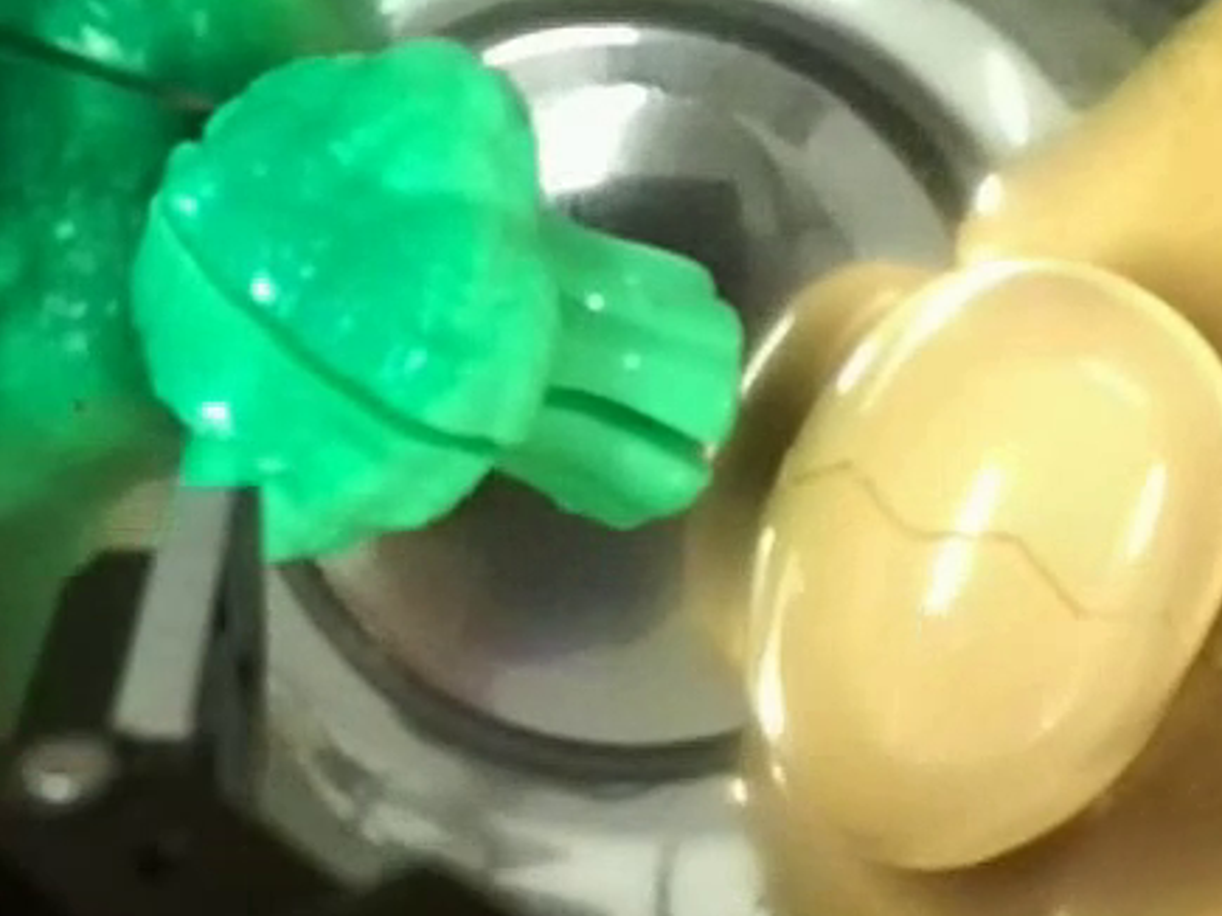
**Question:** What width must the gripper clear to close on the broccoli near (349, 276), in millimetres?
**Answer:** 58 millimetres

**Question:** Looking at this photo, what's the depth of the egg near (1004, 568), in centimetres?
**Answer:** 19.3 centimetres

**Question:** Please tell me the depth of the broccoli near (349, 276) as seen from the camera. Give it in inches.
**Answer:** 7.3 inches

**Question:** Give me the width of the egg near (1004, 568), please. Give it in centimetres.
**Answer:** 4.2 centimetres

